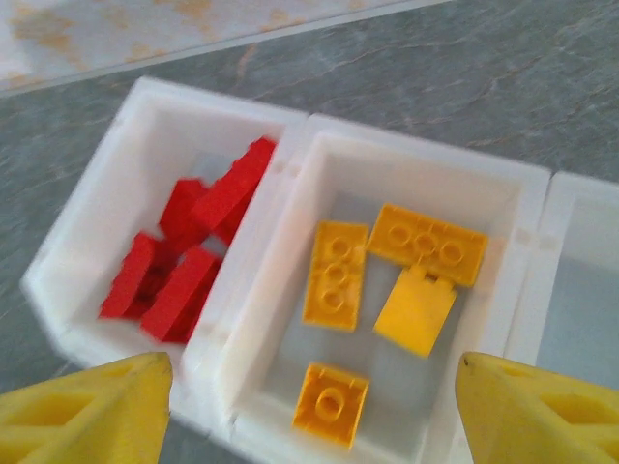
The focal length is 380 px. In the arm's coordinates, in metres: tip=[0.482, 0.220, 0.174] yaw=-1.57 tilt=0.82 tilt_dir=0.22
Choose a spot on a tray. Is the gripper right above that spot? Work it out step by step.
Tray: at (289, 165)
Going straight down, the gripper lands at: (370, 367)
Offset right in the image ≈ -0.030 m
Offset up in the image ≈ 0.099 m
Image right, in the arm's axes = (cos(yaw), sin(yaw)) = (cos(-1.57), sin(-1.57)) = (0.001, -1.000)
Image up, in the arm's axes = (-sin(yaw), cos(yaw)) = (1.000, 0.001)
Move = offset right × image right + offset up × image up = -0.030 × (0.001, -1.000) + 0.099 × (1.000, 0.001) = (0.099, 0.030) m
Target = tip + move = (0.482, 0.220) + (0.099, 0.030) = (0.581, 0.250) m
Length of the move = √(0.099² + 0.030²) = 0.103 m
Lined up (within 0.02 m)? 0.103 ≥ 0.02, so no
